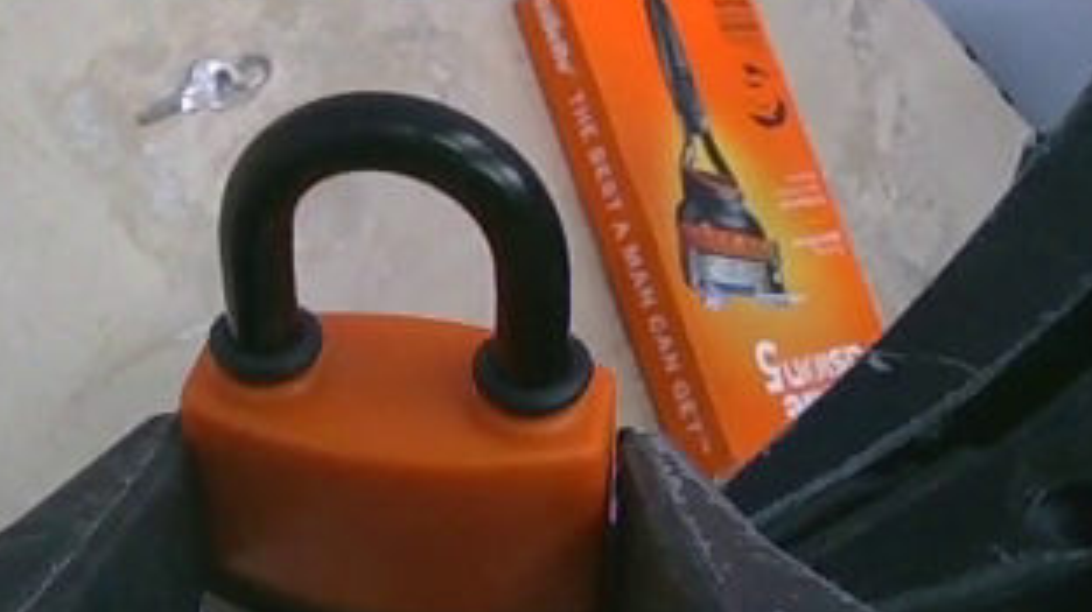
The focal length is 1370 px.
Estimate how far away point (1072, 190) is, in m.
0.17
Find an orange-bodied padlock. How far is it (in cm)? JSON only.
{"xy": [404, 470], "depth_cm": 12.6}
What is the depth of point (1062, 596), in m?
0.16
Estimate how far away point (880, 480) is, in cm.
17.0
